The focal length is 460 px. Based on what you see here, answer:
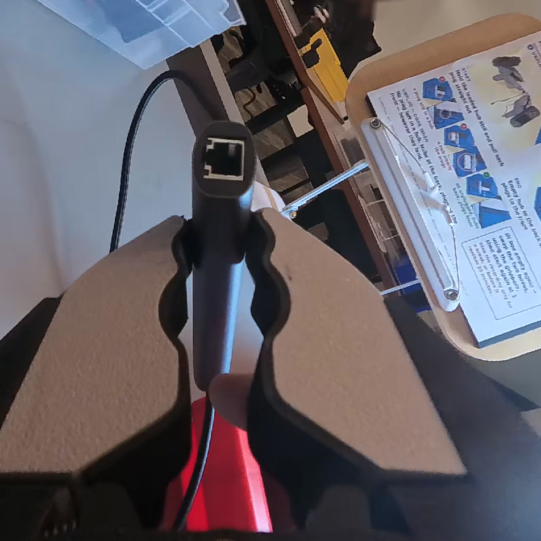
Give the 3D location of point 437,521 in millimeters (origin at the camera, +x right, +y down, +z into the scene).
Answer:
(20, 31, 62)

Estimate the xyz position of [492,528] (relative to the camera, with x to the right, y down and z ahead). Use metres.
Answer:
(0.027, 0.032, 0.062)

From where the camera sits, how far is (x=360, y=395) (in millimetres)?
77

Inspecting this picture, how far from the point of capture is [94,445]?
0.214 feet

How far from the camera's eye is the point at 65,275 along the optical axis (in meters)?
0.23

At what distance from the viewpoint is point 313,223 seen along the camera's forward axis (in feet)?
7.34

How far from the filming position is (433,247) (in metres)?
0.47

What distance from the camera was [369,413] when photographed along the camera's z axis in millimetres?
74

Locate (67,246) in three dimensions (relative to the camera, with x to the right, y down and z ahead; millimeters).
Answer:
(-111, -14, 238)

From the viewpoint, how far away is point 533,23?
20.52 inches

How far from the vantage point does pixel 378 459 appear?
68 mm

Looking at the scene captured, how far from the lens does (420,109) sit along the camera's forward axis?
50.3cm
